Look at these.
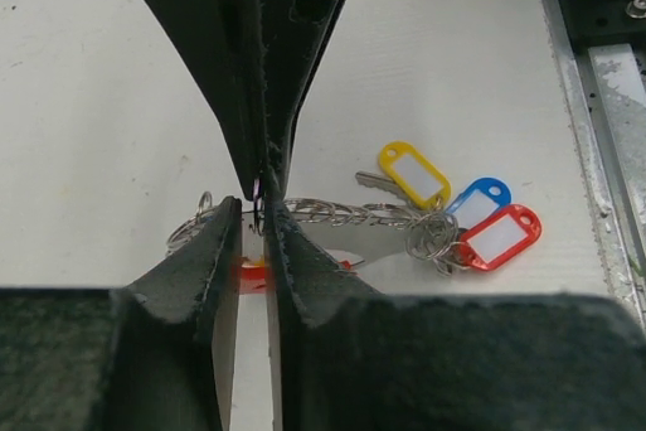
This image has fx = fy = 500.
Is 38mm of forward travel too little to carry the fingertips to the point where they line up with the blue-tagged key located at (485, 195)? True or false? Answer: true
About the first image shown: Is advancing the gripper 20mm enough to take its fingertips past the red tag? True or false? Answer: false
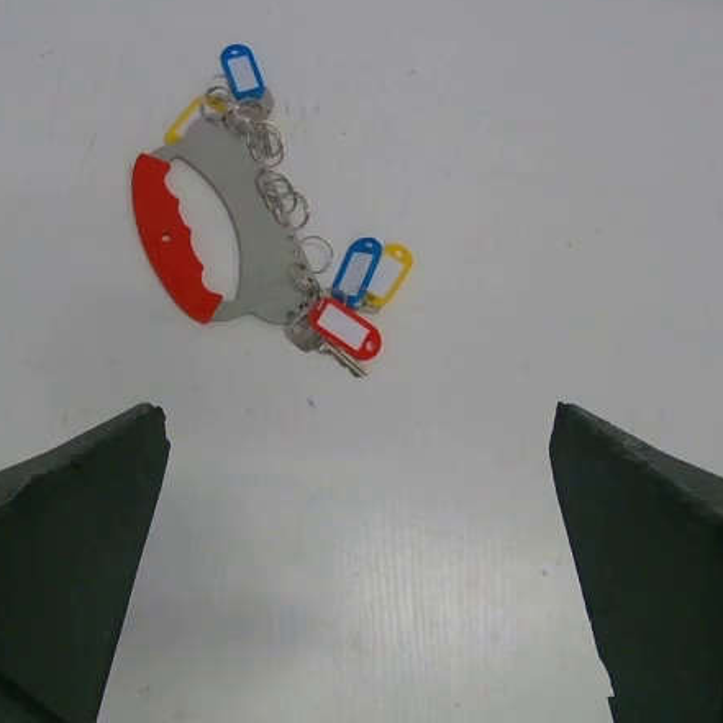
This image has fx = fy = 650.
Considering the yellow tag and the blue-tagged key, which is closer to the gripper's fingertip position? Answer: the yellow tag
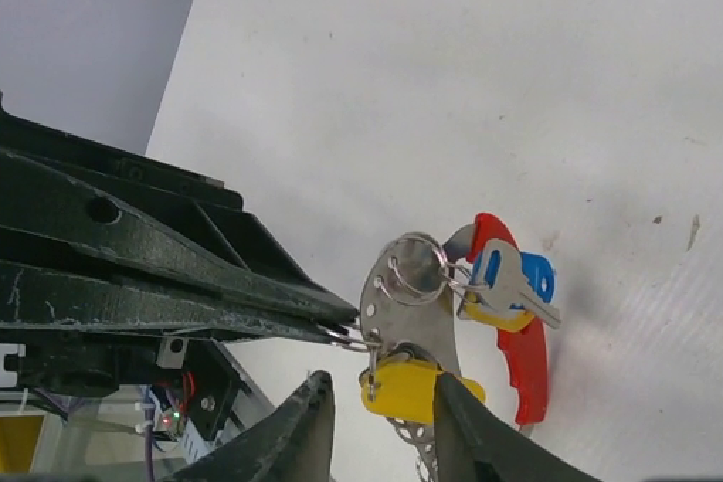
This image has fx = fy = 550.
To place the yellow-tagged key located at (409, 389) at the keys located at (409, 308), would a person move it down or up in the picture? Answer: up
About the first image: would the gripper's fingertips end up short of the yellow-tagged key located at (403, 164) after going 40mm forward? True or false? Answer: true
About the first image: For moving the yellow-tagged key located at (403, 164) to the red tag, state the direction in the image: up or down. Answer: down
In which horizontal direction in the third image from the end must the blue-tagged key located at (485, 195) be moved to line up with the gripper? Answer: left
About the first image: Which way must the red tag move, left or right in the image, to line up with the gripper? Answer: left
